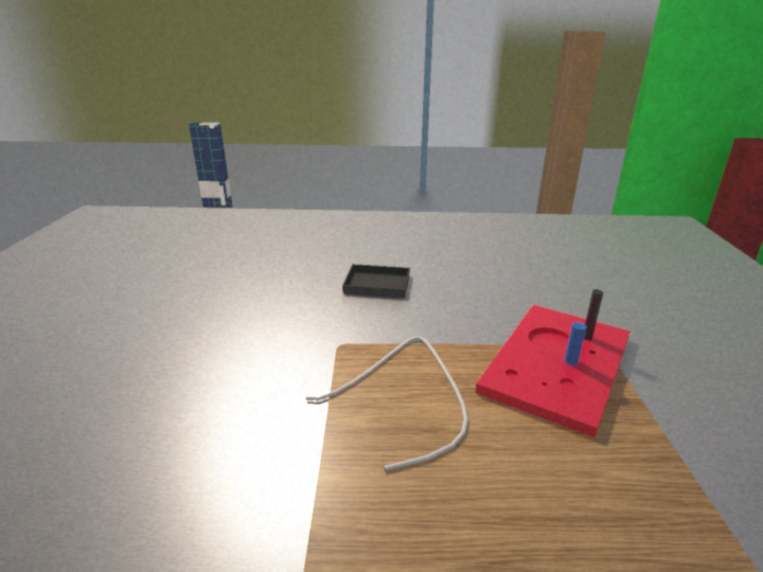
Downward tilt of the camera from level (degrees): 28 degrees
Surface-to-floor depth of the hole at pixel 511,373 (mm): 4 mm
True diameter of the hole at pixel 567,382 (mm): 15 mm
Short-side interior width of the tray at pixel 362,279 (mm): 69 mm
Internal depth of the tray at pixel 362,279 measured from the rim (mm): 13 mm
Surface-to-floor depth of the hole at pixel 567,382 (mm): 3 mm
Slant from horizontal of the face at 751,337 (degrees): 0 degrees
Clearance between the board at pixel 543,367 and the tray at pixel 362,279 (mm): 168 mm
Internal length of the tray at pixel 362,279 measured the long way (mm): 88 mm
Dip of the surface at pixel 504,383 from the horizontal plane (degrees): 0 degrees
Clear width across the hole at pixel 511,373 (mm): 14 mm
